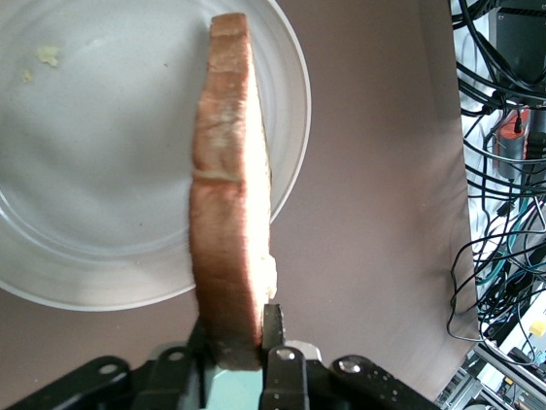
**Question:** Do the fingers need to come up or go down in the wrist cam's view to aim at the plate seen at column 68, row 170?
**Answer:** Up

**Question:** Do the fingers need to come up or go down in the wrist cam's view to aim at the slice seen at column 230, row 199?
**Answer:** Up

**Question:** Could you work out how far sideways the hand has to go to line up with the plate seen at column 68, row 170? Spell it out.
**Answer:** Ninety-one millimetres left

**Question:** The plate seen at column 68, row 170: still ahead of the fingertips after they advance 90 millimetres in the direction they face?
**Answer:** No

